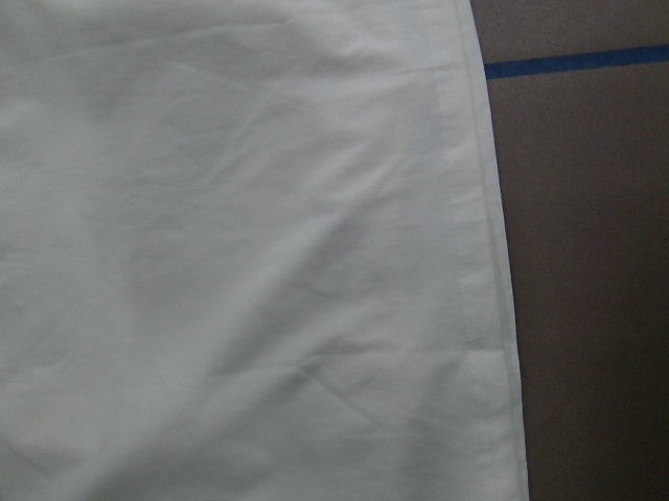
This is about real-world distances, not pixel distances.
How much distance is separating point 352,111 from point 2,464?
30.3cm

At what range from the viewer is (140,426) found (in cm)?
28.3

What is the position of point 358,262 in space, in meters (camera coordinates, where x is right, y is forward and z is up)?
(0.013, 0.281, -0.008)

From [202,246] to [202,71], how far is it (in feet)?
0.380

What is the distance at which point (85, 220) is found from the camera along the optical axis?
31.1 cm

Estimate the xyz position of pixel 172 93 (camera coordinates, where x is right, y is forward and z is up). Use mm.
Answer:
(-106, 314, 101)

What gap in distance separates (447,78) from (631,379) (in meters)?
0.194

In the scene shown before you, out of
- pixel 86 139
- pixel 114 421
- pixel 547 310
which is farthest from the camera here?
pixel 86 139

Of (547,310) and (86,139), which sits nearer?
(547,310)

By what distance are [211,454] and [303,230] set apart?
139mm

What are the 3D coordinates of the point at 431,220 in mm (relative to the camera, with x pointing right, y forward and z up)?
(55, 279, 16)

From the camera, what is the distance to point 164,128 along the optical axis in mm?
311

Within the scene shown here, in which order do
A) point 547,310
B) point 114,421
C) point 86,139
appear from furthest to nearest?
point 86,139, point 114,421, point 547,310

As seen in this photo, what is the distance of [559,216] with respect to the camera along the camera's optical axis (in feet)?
0.890

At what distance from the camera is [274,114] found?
0.300 meters

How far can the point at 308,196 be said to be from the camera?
289mm

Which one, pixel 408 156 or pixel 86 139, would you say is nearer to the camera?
pixel 408 156

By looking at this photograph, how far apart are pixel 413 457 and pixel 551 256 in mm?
134

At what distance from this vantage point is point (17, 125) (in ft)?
1.028

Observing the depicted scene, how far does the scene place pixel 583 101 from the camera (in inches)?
10.99

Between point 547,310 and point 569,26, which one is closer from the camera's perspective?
point 547,310

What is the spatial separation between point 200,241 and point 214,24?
147 mm

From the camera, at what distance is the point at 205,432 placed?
27.7cm
